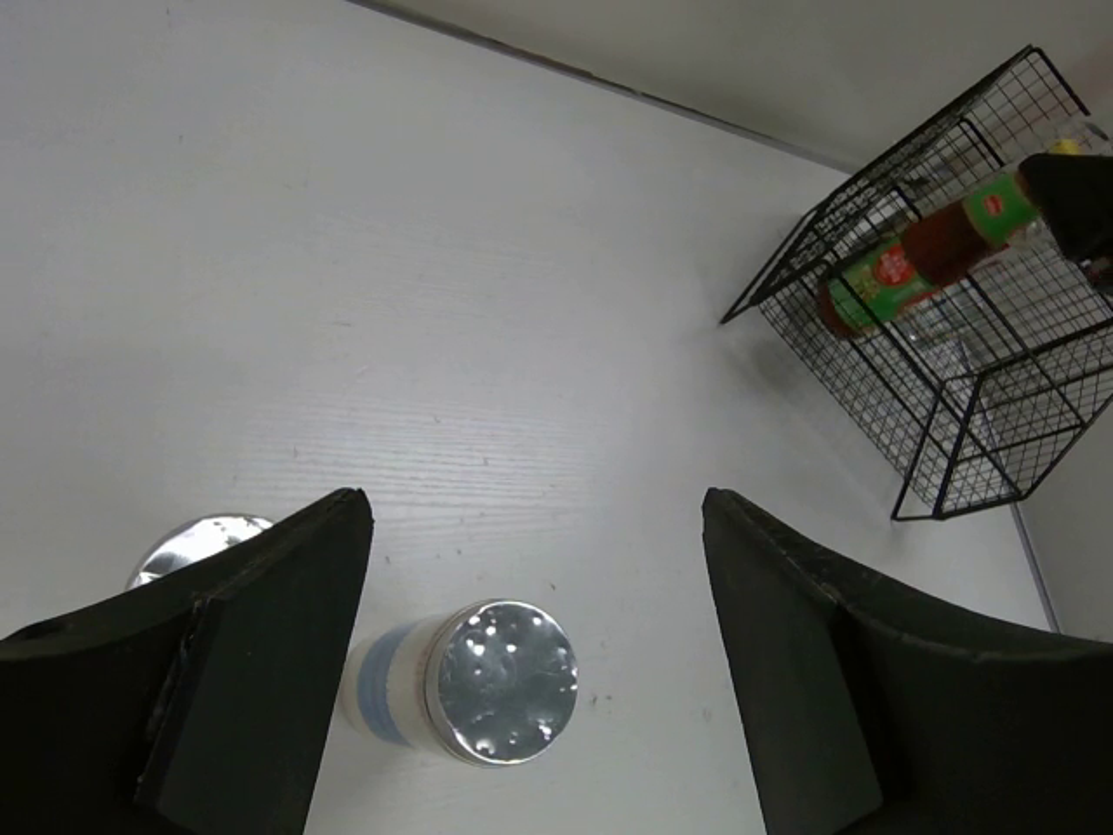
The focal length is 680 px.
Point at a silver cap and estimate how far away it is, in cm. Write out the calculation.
Position in the image: (499, 691)
Edges: (501, 601), (501, 764)
Size in pixels = 764 - 601 = 163 px
Real size ~ 5.5 cm
Distance = focal length * real size / size in pixels = 680 * 5.5 / 163 = 22.9 cm
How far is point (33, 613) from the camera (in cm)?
30.1
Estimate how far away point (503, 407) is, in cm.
45.6
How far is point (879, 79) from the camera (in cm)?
71.2
